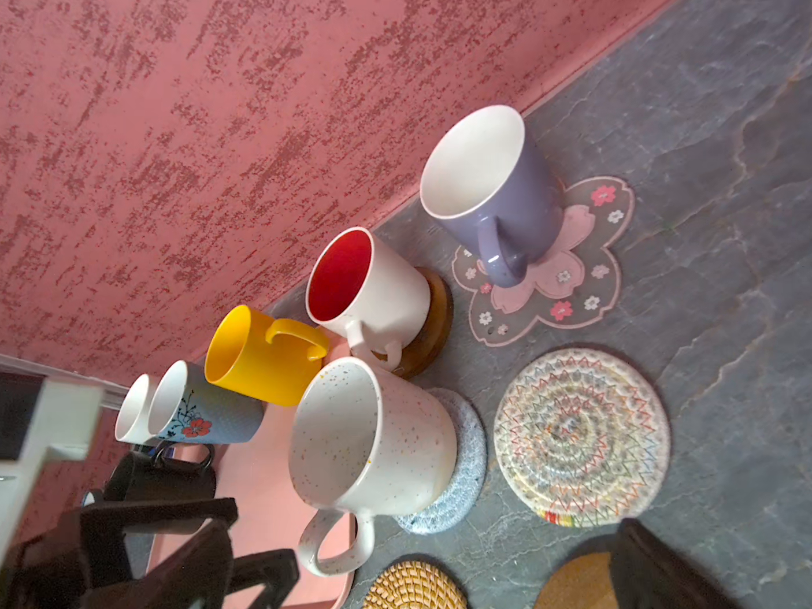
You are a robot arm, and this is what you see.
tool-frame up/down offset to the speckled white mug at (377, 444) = Down: 0.070 m.
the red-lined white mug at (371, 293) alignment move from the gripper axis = Left: 0.030 m, down: 0.030 m.
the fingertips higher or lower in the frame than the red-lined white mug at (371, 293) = Lower.
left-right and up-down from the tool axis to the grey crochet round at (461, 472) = Right: 0.037 m, down: 0.134 m.
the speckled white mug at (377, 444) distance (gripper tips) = 0.130 m.
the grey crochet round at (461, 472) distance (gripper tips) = 0.203 m.
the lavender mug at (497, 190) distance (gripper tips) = 0.209 m.
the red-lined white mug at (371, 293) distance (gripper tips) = 0.224 m.
